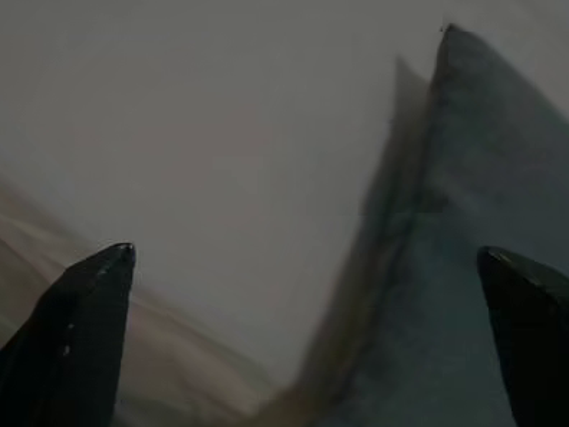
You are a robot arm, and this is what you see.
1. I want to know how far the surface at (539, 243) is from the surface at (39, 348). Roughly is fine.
about 35 cm
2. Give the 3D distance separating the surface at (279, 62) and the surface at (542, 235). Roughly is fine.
about 26 cm
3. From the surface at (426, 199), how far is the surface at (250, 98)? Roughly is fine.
about 17 cm
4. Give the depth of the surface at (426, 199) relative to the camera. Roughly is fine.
about 37 cm
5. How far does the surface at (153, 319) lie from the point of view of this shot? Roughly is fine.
about 37 cm
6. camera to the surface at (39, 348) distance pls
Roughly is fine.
about 8 cm
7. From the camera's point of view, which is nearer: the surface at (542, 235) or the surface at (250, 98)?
the surface at (542, 235)
